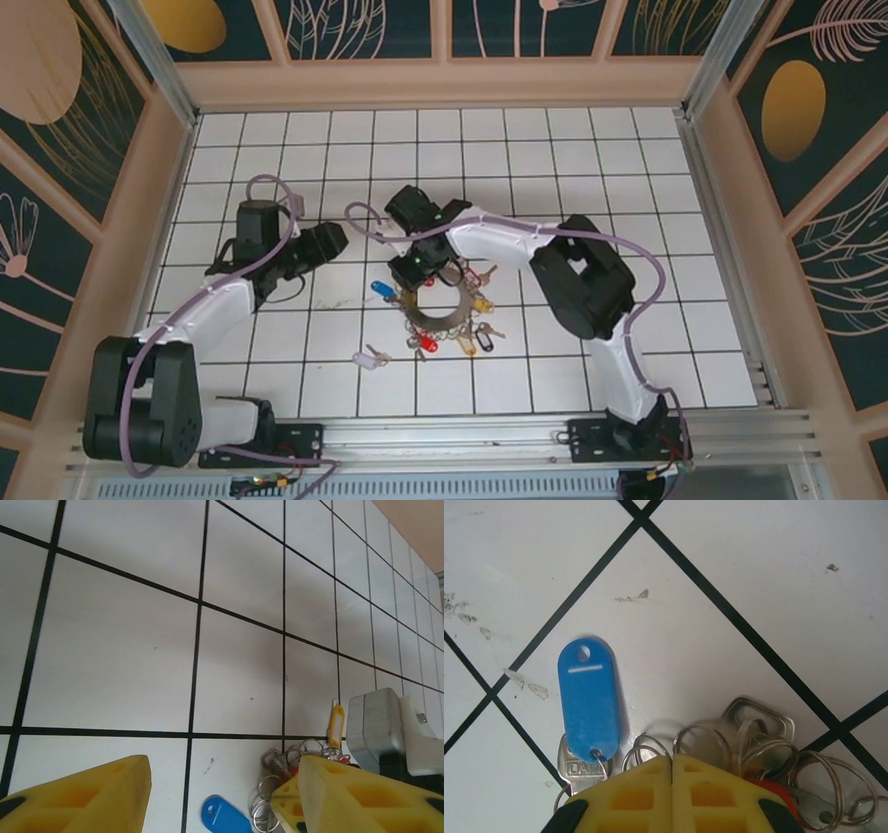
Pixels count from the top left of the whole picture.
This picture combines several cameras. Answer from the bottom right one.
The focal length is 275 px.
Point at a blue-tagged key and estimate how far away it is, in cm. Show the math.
Position in the image: (588, 701)
Endpoints: (583, 637), (598, 762)
Apparent size = √((598 - 583)² + (762 - 637)²) = 126 px
Actual size ≈ 4.9 cm
Depth = focal length · actual size / apparent size = 275 · 4.9 / 126 = 10.7 cm
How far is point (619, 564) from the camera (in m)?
0.101
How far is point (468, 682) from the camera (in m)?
0.126
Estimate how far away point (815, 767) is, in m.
0.092
